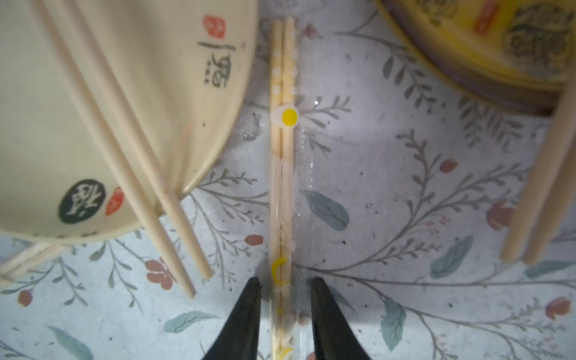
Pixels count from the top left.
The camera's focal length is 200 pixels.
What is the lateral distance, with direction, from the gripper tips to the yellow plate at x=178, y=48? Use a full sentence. In the left-right direction, the yellow plate at x=178, y=48 is displaced from the claw by 39 millimetres to the left.
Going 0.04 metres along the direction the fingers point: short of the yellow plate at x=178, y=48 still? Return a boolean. false
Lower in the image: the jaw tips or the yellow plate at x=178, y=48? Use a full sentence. In the image, the jaw tips appear lower than the yellow plate at x=178, y=48.
